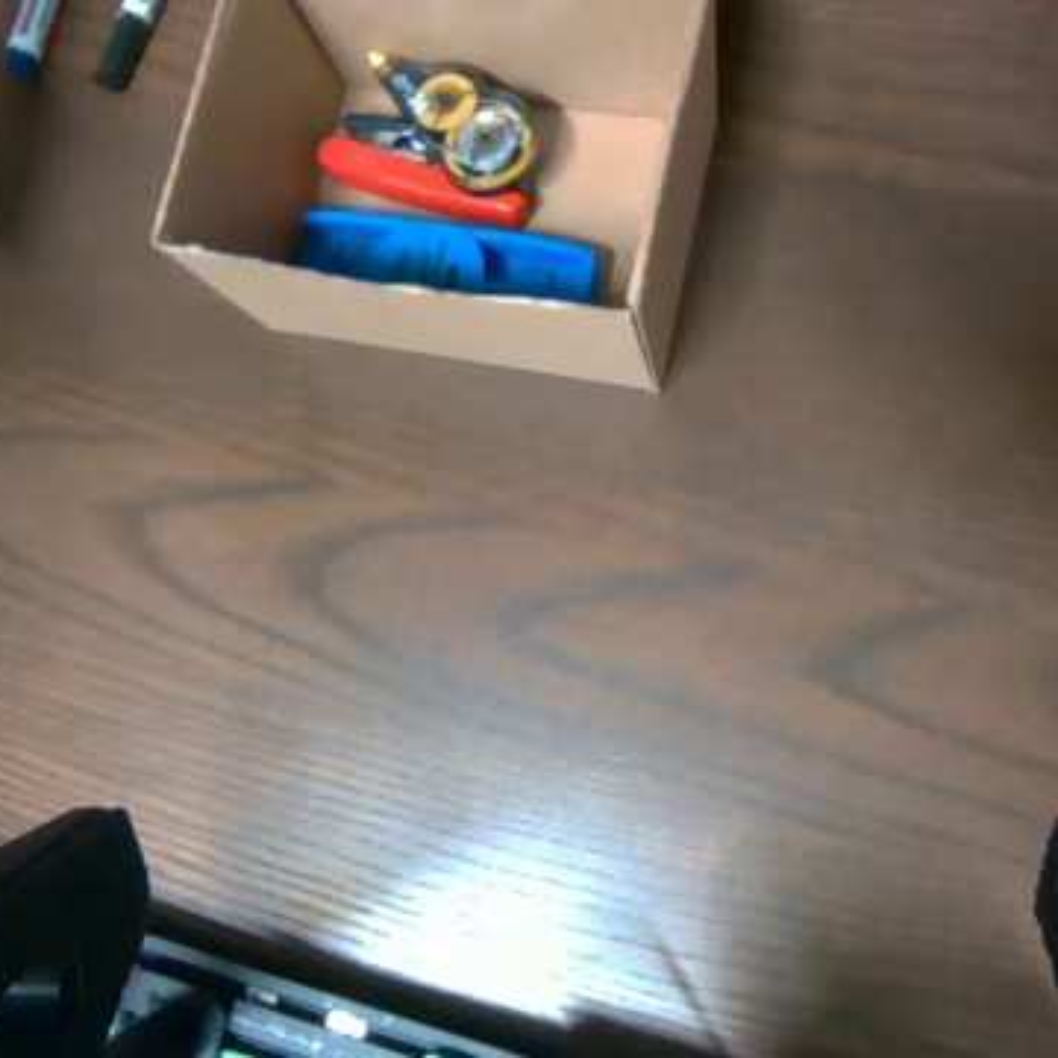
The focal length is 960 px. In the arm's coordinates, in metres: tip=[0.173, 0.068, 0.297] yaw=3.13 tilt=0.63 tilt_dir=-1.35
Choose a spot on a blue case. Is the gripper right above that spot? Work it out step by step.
Blue case: at (386, 248)
Spot straight below the gripper: (705, 742)
Gap right in the image ≈ -0.135 m
Gap up in the image ≈ 0.212 m
Image right, in the arm's axes = (cos(yaw), sin(yaw)) = (cos(3.13), sin(3.13)) = (-1.000, 0.012)
Image up, in the arm's axes = (-sin(yaw), cos(yaw)) = (-0.012, -1.000)
Move = gap right × image right + gap up × image up = -0.135 × (-1.000, 0.012) + 0.212 × (-0.012, -1.000) = (0.132, -0.214) m
New position = tip + move = (0.173, 0.068) + (0.132, -0.214) = (0.305, -0.146) m
Length of the move = √(0.132² + (-0.214)²) = 0.251 m
Lined up (within 0.02 m)? 0.251 ≥ 0.02, so no
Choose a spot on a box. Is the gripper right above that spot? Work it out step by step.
Box: at (601, 57)
Spot straight below the gripper: (705, 742)
Gap right in the image ≈ -0.038 m
Gap up in the image ≈ 0.290 m
Image right, in the arm's axes = (cos(yaw), sin(yaw)) = (cos(3.13), sin(3.13)) = (-1.000, 0.012)
Image up, in the arm's axes = (-sin(yaw), cos(yaw)) = (-0.012, -1.000)
Move = gap right × image right + gap up × image up = -0.038 × (-1.000, 0.012) + 0.290 × (-0.012, -1.000) = (0.035, -0.290) m
New position = tip + move = (0.173, 0.068) + (0.035, -0.290) = (0.208, -0.222) m
Length of the move = √(0.035² + (-0.290)²) = 0.292 m
Lined up (within 0.02 m)? 0.292 ≥ 0.02, so no
